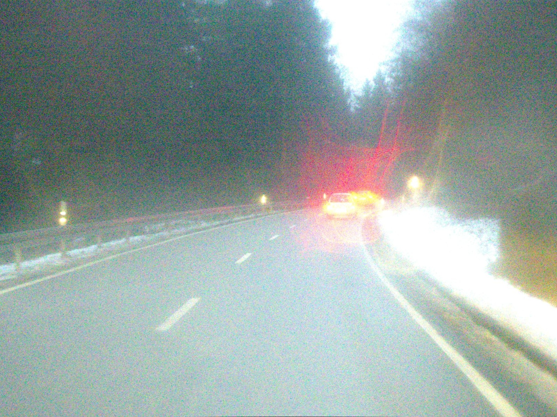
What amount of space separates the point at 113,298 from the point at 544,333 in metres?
7.61

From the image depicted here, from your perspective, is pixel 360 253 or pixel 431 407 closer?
pixel 431 407

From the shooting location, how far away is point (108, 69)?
153 feet

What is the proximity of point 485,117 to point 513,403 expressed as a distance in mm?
35460

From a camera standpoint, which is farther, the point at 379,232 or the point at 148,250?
the point at 148,250

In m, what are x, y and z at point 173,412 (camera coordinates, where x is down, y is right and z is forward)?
(1.45, -0.75, 8.52)

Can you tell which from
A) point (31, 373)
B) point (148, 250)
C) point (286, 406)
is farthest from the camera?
point (148, 250)

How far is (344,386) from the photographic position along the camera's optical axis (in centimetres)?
962

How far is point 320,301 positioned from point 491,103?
29.0 metres

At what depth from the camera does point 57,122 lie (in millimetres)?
44837

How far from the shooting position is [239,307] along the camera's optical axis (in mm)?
16180

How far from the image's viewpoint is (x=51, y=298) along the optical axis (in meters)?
17.5

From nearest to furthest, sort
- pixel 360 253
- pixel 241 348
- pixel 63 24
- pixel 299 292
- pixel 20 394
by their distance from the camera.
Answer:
pixel 20 394
pixel 241 348
pixel 299 292
pixel 360 253
pixel 63 24

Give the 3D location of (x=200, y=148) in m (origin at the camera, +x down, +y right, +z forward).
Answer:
(-3.93, -5.16, 79.20)

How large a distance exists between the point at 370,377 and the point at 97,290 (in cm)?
935

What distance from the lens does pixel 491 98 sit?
43352mm

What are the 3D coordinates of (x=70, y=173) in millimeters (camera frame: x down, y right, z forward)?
(-1337, -7989, 45997)

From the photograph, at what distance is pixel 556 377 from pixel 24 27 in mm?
30703

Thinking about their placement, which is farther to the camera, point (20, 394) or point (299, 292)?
point (299, 292)

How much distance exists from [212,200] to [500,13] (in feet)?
157

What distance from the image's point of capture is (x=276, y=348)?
12.0 metres

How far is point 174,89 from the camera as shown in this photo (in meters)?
58.5

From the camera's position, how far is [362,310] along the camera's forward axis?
15.7m
